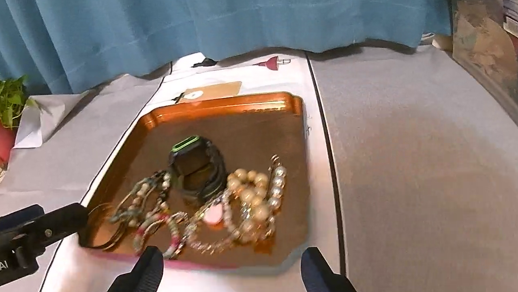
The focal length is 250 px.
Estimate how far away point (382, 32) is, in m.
0.37
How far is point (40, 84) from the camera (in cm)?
55.5
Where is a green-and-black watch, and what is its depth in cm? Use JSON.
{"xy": [196, 169], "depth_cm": 25.4}
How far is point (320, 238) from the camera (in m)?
0.19
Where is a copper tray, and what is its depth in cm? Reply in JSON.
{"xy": [222, 103], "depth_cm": 36.0}
